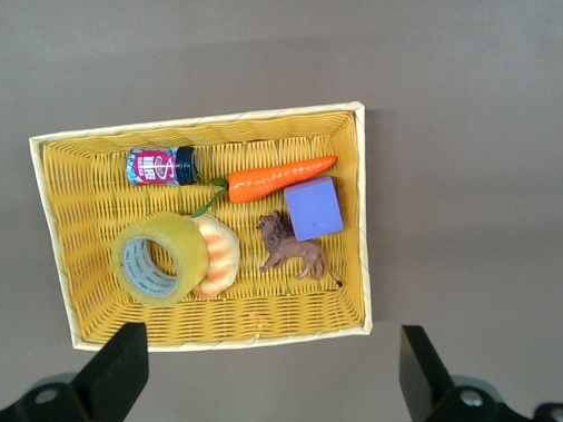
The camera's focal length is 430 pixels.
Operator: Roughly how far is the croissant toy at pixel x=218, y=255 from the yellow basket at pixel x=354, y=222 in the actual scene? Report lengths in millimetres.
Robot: Around 178 mm.
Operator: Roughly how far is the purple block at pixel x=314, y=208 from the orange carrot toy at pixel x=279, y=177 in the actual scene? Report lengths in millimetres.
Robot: Around 61 mm.
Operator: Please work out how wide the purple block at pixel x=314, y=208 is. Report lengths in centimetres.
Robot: Around 6.0 cm.
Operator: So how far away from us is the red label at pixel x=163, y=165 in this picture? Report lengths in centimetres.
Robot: Around 51.6 cm.
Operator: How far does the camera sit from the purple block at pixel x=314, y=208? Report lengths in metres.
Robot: Around 0.515 m.
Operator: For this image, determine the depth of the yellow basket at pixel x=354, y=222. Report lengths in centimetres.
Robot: Around 52.2 cm.
